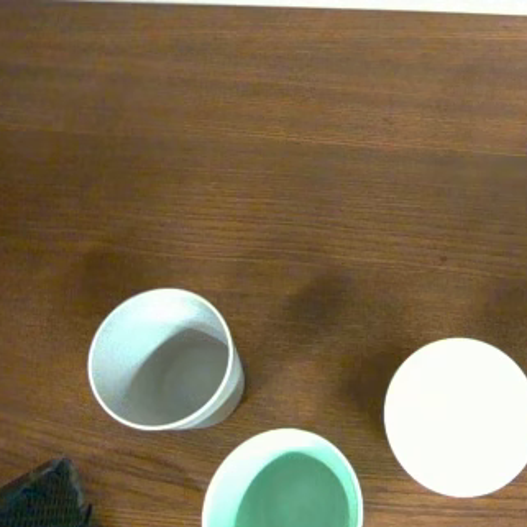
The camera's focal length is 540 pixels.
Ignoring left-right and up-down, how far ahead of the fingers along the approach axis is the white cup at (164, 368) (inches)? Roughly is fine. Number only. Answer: 9
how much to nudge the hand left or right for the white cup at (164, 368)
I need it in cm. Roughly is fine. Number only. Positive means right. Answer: -12
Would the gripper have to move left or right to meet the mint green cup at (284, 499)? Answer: left
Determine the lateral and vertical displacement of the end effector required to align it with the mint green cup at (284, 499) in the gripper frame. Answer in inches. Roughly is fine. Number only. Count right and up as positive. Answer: [-1, -7]
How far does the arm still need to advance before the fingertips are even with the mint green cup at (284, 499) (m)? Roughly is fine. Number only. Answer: 0.17
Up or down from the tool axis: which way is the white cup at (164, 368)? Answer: down
